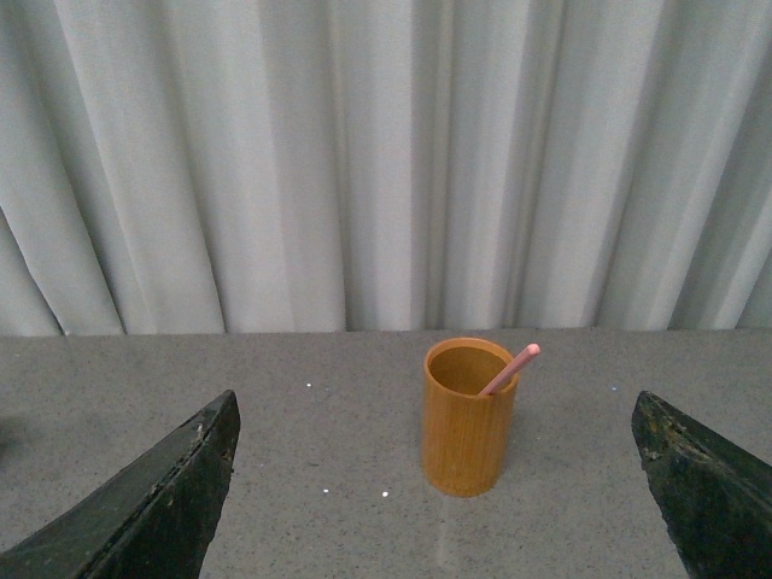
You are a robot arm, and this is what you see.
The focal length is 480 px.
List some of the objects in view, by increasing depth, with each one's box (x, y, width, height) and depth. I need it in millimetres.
- pink stick: [478, 344, 62, 53], 320 mm
- orange cup: [422, 338, 97, 159], 405 mm
- gray curtain: [0, 0, 772, 335], 549 mm

